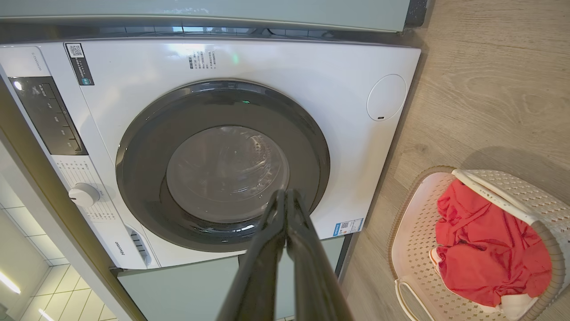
The camera is separated from point (x=214, y=190) by 59 cm.
The distance from point (x=469, y=128) to point (x=346, y=244) is 59 cm.
Point (x=393, y=47) has a depth from the camera of 49 cm.
Measured from the camera, the closer of point (x=346, y=244) and point (x=178, y=138) is point (x=178, y=138).
